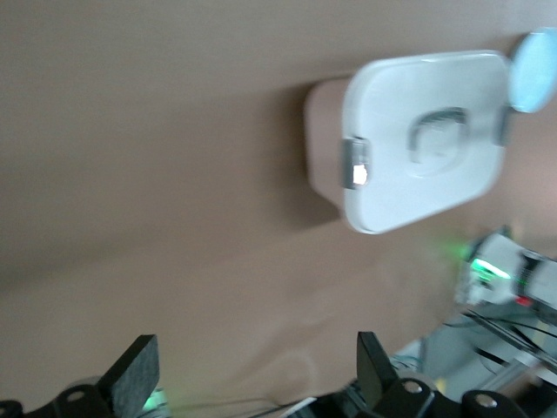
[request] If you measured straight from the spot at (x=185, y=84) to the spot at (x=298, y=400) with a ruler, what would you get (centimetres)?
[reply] That's roughly 72.4 centimetres.
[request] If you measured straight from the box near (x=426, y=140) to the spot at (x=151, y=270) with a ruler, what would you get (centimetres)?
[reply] That's roughly 45.3 centimetres.
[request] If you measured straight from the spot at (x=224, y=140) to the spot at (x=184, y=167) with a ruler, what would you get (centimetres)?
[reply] That's roughly 7.1 centimetres.
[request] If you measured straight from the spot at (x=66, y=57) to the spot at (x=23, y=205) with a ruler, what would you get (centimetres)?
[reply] That's roughly 18.8 centimetres.
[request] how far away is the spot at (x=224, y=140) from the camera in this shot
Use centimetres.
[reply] It's 50.4 centimetres away.
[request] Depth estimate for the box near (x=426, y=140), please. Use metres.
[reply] I'd estimate 0.480 metres.
